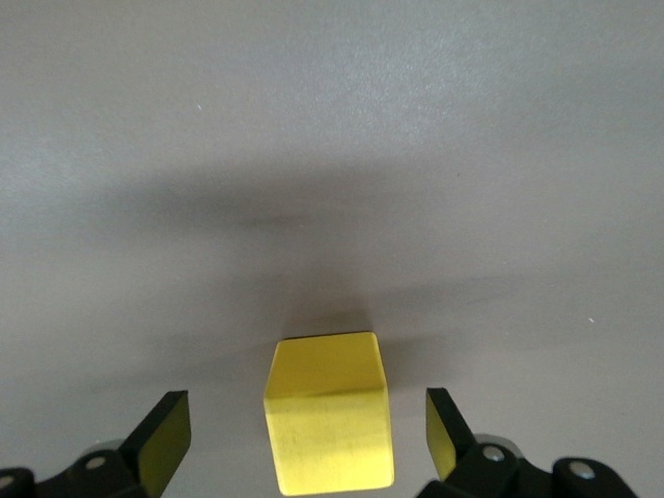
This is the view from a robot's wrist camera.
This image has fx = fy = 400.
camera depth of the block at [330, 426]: 0.162 m
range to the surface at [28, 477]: 0.099 m
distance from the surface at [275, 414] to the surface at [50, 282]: 0.131 m
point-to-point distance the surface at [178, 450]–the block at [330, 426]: 0.057 m
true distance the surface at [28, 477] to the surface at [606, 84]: 0.240 m
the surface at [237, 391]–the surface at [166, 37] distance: 0.170 m
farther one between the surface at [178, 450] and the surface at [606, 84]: the surface at [606, 84]
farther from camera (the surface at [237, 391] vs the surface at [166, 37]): the surface at [237, 391]
